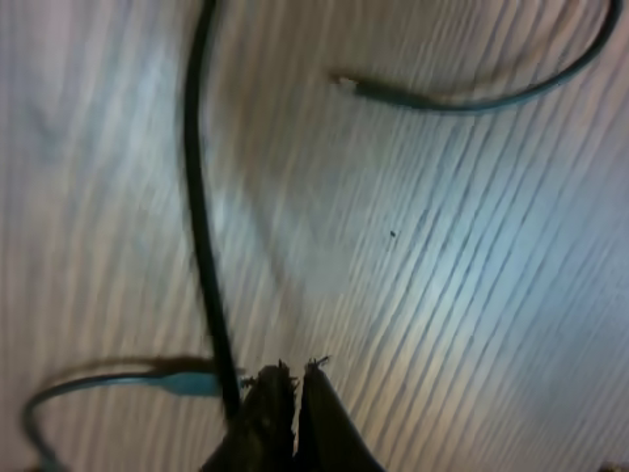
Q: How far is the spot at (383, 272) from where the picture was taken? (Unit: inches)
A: 8.2 in
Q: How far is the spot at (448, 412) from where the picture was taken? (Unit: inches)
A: 9.9 in
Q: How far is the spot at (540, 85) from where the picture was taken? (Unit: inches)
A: 7.3 in
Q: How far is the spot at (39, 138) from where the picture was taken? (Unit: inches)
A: 6.4 in
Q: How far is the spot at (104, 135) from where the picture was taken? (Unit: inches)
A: 6.6 in
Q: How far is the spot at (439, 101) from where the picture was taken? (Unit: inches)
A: 7.1 in
